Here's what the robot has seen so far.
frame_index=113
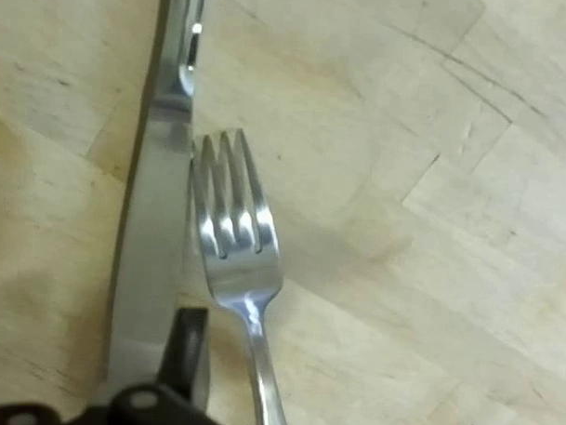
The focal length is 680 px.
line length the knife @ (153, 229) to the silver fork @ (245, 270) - 0.036 meters
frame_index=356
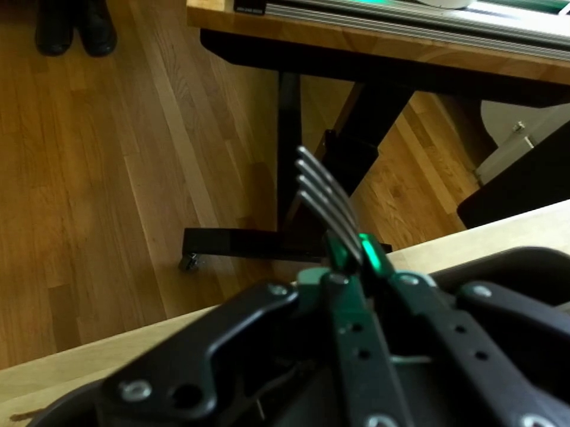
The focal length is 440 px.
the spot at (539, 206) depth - 1.330 meters
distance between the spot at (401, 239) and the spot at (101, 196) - 0.980 meters
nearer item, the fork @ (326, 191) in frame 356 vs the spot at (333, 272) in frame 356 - The spot at (333, 272) in frame 356
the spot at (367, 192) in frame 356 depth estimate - 1.532 meters
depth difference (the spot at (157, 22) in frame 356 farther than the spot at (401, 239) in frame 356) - 0.235 meters
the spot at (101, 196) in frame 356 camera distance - 1.332 meters
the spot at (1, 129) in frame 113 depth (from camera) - 0.224 meters
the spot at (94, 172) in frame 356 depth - 1.362 meters
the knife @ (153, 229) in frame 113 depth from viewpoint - 0.240 meters
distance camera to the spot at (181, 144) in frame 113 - 0.231 meters
